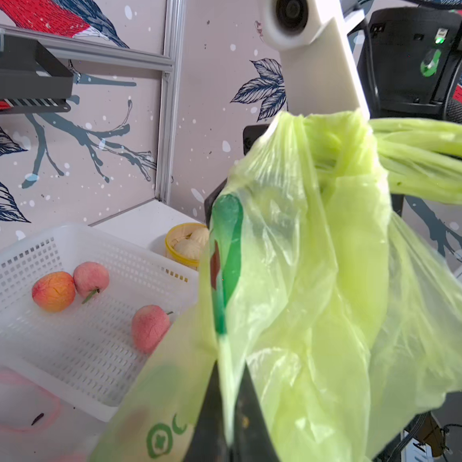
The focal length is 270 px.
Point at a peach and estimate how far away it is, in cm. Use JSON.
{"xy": [55, 287], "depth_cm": 47.5}
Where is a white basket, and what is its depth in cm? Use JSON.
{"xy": [71, 349], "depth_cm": 44.9}
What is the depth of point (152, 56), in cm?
72.7
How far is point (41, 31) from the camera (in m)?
0.511
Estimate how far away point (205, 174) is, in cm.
91.1
